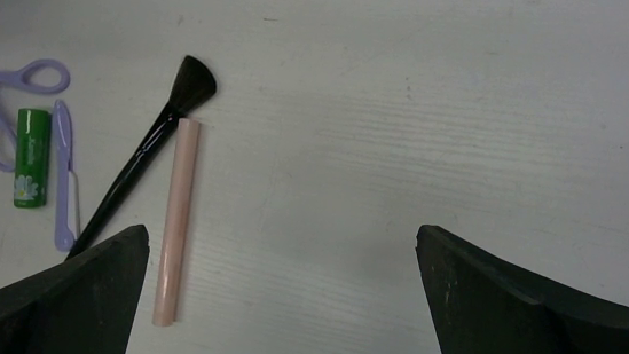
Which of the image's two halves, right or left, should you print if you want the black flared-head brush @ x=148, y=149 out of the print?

right

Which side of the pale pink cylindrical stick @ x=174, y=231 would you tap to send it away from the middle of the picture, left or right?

right

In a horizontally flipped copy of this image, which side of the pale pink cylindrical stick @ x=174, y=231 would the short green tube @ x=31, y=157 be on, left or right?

right

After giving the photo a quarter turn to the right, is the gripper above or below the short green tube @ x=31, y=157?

below

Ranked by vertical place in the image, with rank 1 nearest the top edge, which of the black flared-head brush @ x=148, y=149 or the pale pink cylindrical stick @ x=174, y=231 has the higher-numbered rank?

the pale pink cylindrical stick

